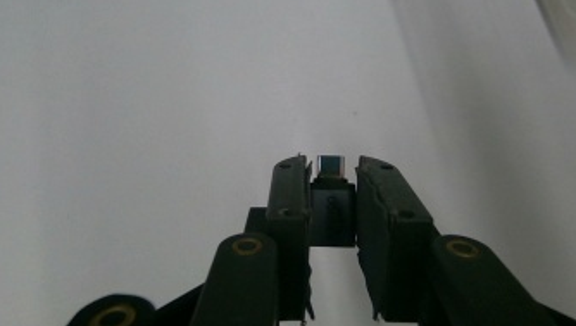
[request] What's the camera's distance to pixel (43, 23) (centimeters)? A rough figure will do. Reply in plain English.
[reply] The range from the camera to pixel (43, 23) is 18 centimeters.
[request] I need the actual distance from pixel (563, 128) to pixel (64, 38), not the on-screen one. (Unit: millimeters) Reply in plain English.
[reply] The real-world distance between pixel (563, 128) and pixel (64, 38) is approximately 226 millimeters.
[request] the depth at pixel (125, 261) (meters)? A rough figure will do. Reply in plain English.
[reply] The camera is separated from pixel (125, 261) by 0.15 meters.
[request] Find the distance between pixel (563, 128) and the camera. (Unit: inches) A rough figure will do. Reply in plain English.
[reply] The distance between the lens and pixel (563, 128) is 6 inches.
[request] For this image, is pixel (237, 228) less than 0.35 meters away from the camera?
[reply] Yes
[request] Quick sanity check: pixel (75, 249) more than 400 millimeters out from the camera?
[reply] No
